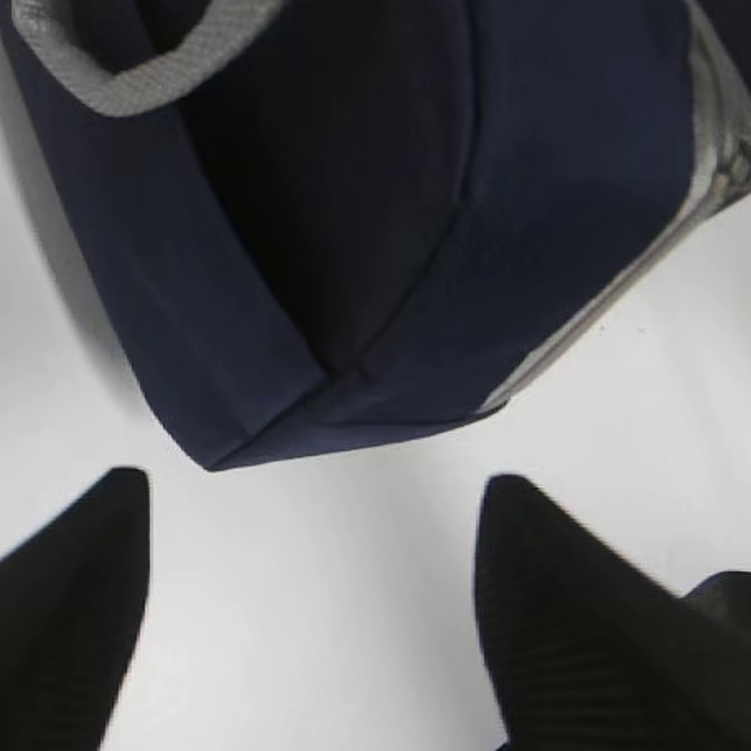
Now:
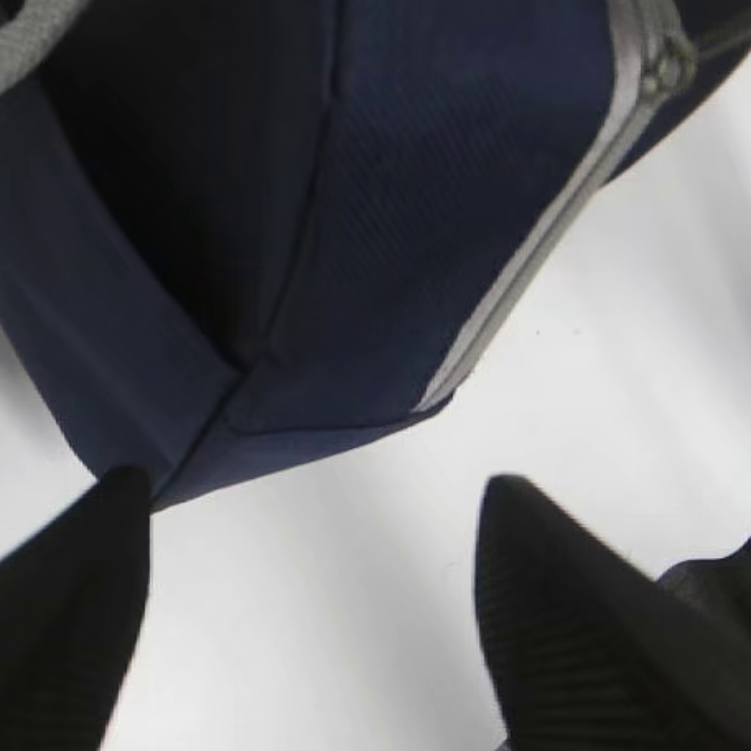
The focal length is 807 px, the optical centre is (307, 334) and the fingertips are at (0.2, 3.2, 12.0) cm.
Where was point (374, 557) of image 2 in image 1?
[418, 538]
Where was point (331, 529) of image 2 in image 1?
[381, 507]
